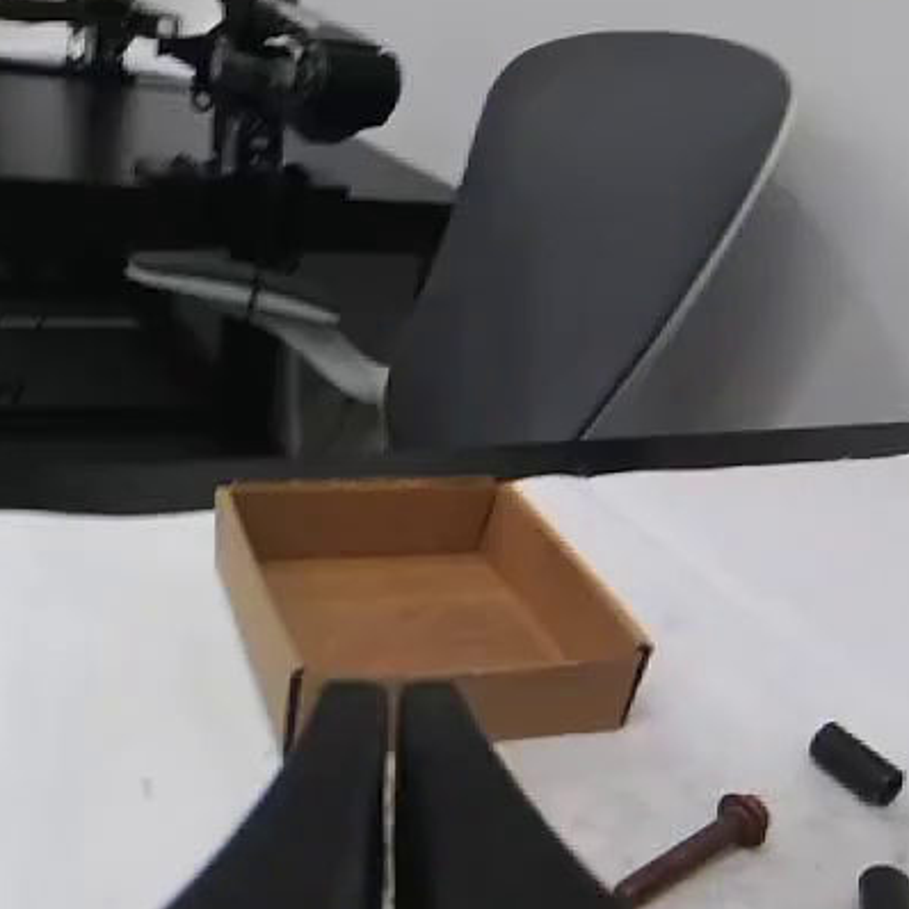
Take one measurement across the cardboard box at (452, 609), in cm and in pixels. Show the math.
Physical span ≈ 16.4 cm
Opposite edges: (235, 614), (623, 606)
Span in the image = √((623 - 235)² + (614 - 606)²) = 388 px
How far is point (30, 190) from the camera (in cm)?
124.3
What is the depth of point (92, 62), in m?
2.00
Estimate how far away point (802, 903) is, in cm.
39.0
